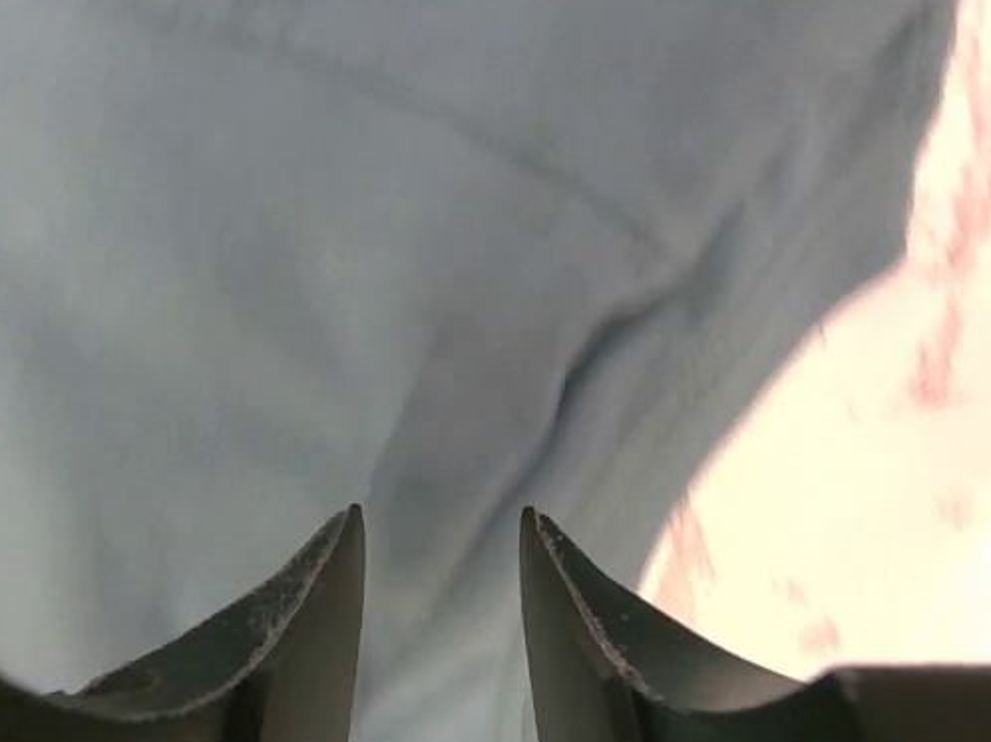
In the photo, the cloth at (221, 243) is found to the left of the gripper.
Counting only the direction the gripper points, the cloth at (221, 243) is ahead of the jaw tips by 4.2 centimeters.
